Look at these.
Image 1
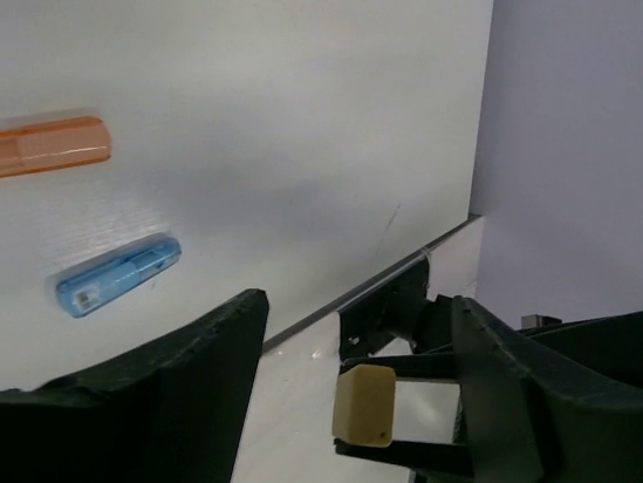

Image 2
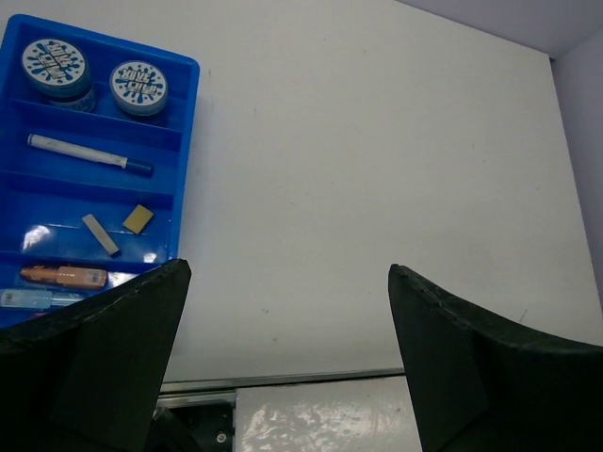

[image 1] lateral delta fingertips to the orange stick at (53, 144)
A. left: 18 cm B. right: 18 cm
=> A
